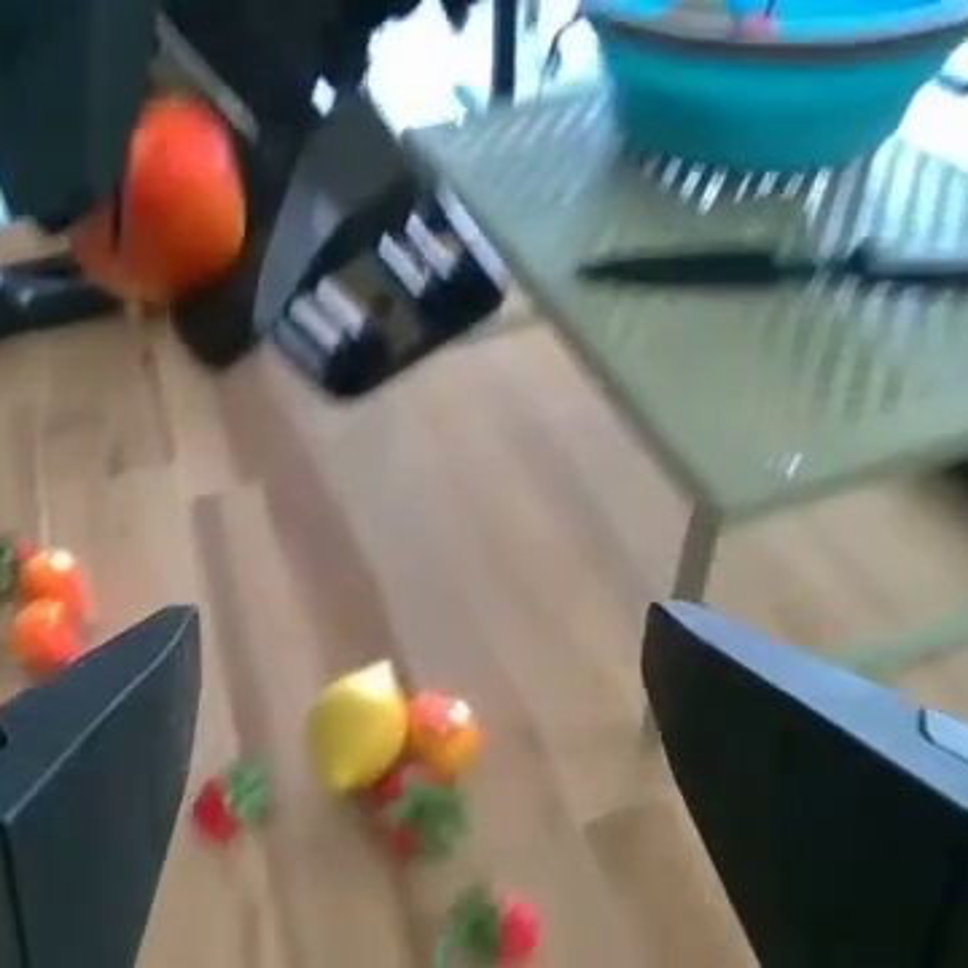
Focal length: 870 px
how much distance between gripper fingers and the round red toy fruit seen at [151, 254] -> 70 mm
